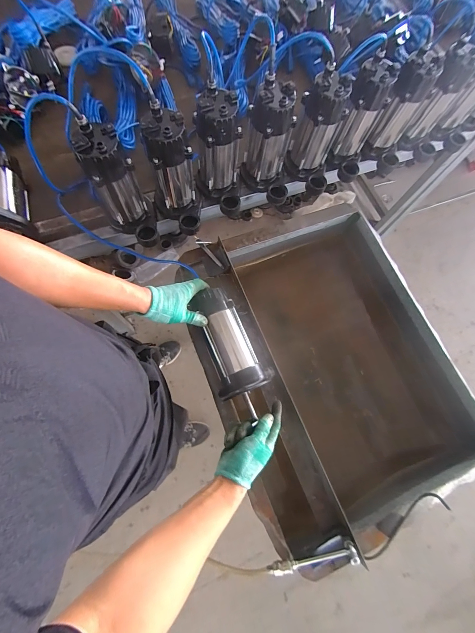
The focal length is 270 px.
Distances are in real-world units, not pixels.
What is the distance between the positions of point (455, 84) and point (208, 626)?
2034mm

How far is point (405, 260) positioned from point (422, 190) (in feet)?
1.619

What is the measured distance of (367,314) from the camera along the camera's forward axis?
0.835 meters

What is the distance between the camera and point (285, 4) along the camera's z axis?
2.766 ft

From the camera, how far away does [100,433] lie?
28.8 centimetres

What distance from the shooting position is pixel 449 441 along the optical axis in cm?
68.5

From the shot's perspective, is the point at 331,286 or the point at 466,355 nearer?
the point at 331,286

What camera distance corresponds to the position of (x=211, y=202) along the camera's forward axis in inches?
29.23

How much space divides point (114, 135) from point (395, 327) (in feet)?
2.769

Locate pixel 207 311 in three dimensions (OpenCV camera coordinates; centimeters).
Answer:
(-6.4, -1.0, 56.3)

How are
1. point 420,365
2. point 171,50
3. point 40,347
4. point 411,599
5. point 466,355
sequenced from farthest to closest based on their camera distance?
point 466,355
point 411,599
point 171,50
point 420,365
point 40,347

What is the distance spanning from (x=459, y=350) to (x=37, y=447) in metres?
1.893

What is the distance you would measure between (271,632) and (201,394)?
3.281 ft

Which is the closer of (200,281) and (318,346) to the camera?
(200,281)

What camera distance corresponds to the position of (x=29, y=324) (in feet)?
0.803

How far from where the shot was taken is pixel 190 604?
1.142 metres

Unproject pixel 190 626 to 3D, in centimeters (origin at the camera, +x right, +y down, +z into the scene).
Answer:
(-19.3, 128.5, 110.1)

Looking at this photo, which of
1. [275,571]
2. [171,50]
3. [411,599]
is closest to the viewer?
[275,571]

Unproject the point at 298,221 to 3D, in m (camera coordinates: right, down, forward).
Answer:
(0.173, -0.271, 0.754)

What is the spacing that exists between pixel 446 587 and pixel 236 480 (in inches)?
54.82

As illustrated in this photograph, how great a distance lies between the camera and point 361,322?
83.3 centimetres

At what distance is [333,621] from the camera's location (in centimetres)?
111.0

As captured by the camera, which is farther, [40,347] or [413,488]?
[413,488]
